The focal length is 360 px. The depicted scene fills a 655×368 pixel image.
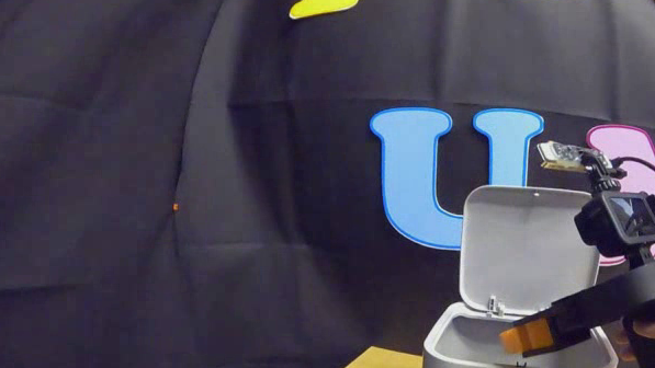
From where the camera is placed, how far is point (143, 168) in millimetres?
715

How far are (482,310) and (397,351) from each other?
44.4cm

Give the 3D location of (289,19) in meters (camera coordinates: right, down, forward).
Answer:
(-0.129, -0.472, 0.806)

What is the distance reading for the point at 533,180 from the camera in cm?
56.9

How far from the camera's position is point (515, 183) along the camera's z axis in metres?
0.584

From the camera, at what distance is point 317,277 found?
0.846 meters

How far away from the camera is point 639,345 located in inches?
5.95

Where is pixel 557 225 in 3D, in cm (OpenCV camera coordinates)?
(30.2, 5.6, 38.9)

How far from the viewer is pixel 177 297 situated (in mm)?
776

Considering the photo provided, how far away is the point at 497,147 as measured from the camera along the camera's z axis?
0.596 m

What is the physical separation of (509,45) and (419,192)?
38.8cm

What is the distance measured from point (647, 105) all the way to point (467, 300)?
1.793 ft

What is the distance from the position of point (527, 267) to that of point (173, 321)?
2.602ft

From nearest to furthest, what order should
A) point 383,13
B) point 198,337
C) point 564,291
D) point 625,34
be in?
point 564,291 → point 625,34 → point 383,13 → point 198,337

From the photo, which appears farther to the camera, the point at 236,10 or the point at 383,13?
the point at 236,10

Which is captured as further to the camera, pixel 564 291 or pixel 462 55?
pixel 462 55

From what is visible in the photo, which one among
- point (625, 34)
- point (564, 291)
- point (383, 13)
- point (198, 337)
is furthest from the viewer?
point (198, 337)

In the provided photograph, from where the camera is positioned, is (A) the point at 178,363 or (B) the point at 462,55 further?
(A) the point at 178,363

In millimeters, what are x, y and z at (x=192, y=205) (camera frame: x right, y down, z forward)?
(-329, 46, 804)

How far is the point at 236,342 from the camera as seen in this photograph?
84.7 cm

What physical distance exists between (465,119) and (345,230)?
14.79 inches

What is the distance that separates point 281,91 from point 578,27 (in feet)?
2.172

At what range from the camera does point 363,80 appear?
0.724m
